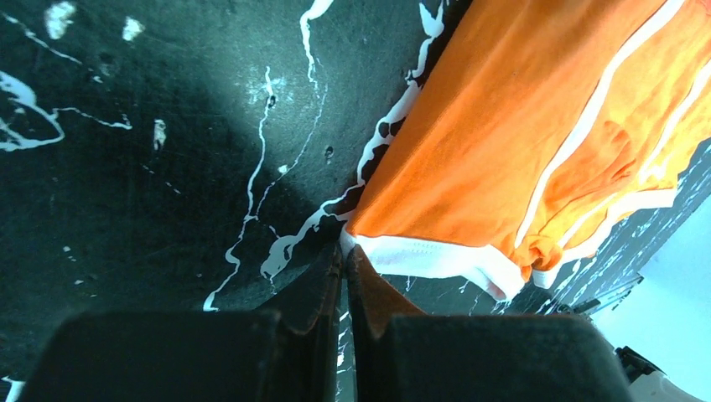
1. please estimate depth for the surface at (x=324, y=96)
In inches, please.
4.2 in
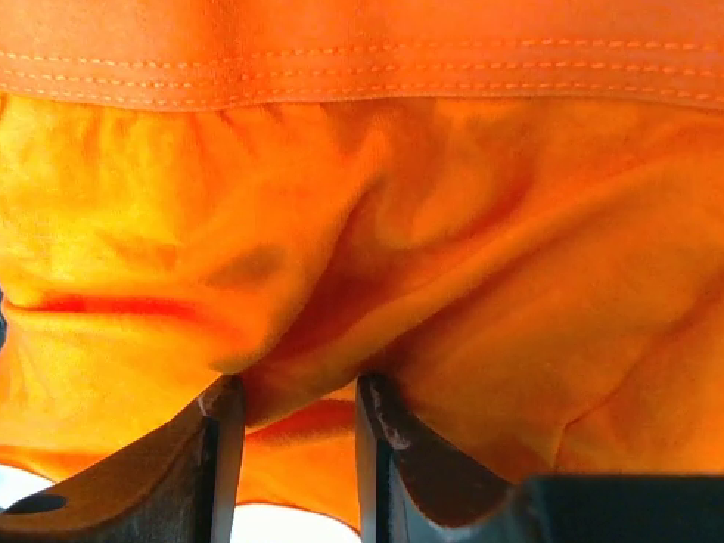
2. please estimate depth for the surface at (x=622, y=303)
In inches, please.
4.1 in
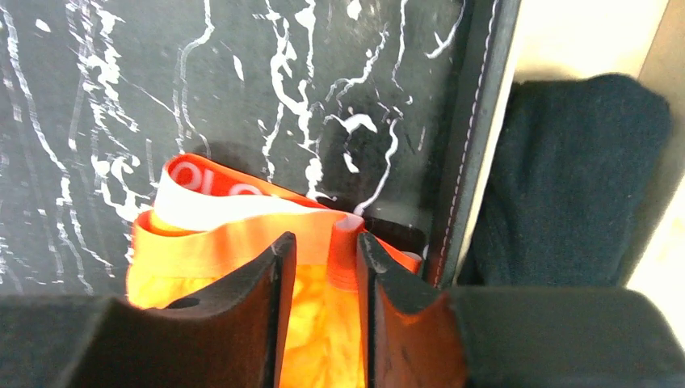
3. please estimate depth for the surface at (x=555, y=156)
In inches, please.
4.1 in
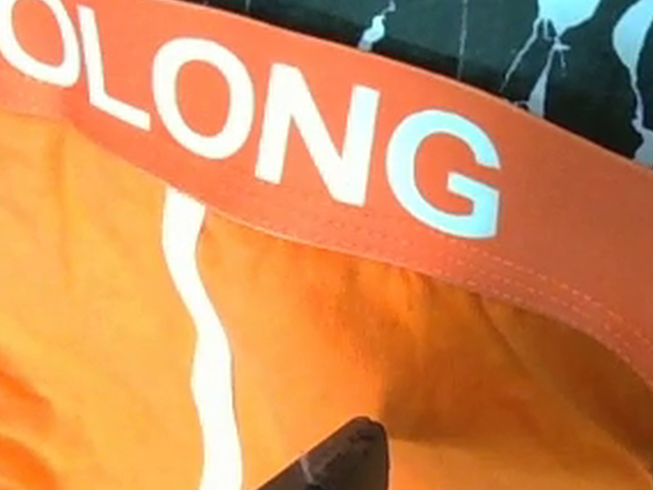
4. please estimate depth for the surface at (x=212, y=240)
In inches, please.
6.9 in
